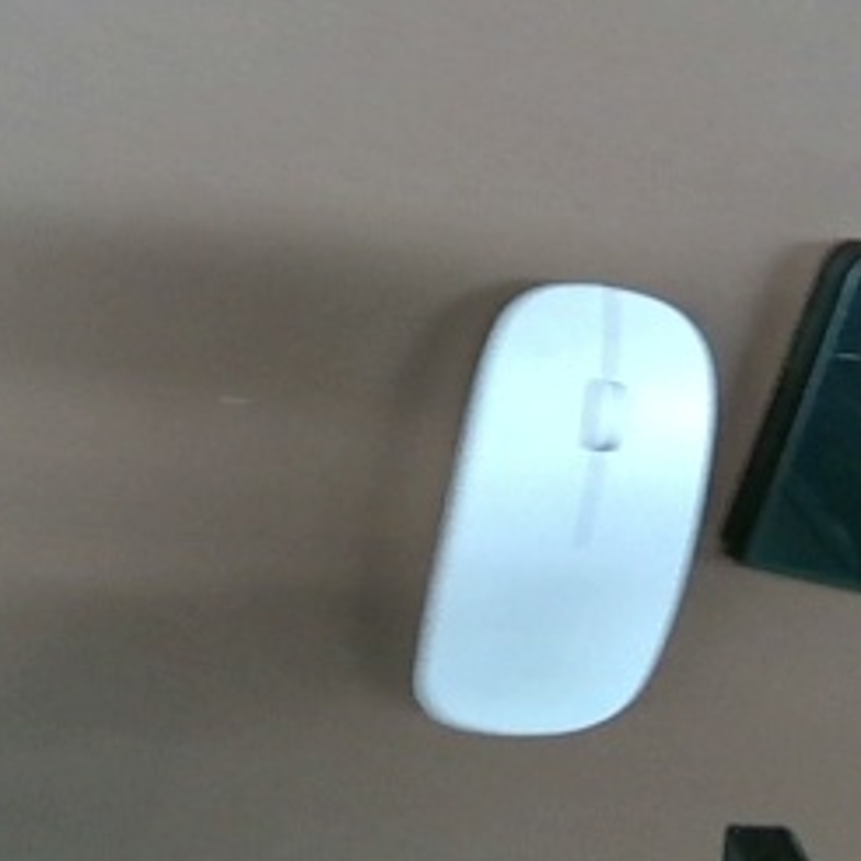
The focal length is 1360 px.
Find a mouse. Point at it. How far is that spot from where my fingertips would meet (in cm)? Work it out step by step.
Where the fingertips would meet: at (324, 857), depth ≈ 16.4 cm
Mouse: at (565, 505), depth ≈ 31.2 cm
Ahead = object depth - fingertip depth = 31.2 - 16.4 = 14.8 cm
Right of the fingertips ≈ 4.6 cm
Down from the fingertips ≈ -2.5 cm
Straight-line distance = √(ahead² + right² + down²) = √(14.8² + 4.6² + (-2.5)²) = 15.7 cm
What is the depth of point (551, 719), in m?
0.334
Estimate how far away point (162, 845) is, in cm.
33.6
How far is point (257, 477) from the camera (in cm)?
31.6
